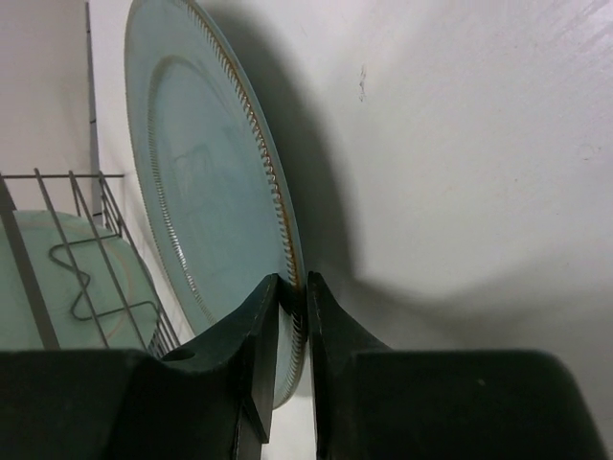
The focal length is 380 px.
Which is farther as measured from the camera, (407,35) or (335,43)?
(335,43)

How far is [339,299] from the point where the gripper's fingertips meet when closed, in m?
0.021

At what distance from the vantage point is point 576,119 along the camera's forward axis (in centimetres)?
7.3

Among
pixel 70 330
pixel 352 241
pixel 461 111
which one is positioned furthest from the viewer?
pixel 70 330

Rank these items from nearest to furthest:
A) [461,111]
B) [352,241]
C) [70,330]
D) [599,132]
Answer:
[599,132]
[461,111]
[352,241]
[70,330]

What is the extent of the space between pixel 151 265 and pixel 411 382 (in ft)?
1.455

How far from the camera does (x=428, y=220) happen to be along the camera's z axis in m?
0.108

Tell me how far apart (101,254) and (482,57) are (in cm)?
35.7

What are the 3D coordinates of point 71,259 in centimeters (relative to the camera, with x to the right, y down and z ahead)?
(-20.6, 2.3, 32.7)

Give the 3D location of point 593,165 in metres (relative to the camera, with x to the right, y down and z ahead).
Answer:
(0.055, -0.013, 0.073)

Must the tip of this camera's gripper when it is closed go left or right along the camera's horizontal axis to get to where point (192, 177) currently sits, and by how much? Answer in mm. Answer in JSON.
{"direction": "left", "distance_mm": 64}

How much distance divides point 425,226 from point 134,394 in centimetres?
9.2

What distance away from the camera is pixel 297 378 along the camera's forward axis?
6.16 inches

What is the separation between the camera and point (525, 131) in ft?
0.265

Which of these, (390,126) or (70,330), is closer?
(390,126)

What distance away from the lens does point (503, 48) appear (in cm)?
7.9

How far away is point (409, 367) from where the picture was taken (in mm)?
33

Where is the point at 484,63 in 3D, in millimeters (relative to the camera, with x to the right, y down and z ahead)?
(39, -38, 83)

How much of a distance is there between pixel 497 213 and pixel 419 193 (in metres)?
0.023

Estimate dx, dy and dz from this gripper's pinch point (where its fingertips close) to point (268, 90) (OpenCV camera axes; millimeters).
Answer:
(-11, -77, 4)

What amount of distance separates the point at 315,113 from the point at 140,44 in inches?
5.31

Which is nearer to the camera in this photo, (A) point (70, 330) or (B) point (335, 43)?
(B) point (335, 43)

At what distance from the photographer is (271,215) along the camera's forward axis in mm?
161

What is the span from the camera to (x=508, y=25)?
7.7cm

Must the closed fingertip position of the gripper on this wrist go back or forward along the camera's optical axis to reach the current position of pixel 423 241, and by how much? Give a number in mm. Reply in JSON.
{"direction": "back", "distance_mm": 37}

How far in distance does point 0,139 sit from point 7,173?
0.259 feet

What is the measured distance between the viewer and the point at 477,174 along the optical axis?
92 mm
